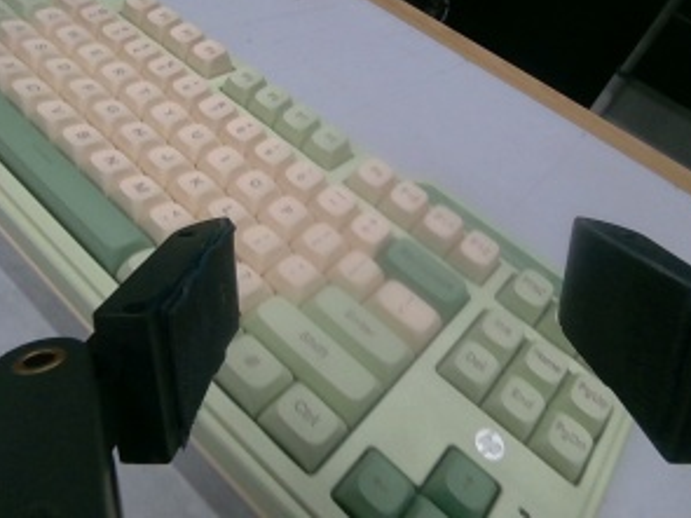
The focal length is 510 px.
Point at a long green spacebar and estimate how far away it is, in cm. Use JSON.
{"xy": [90, 216], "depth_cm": 18.1}
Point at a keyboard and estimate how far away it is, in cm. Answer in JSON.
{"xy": [406, 399], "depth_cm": 17.0}
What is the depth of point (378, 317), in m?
0.187
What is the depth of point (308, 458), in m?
0.147
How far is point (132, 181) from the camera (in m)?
0.196
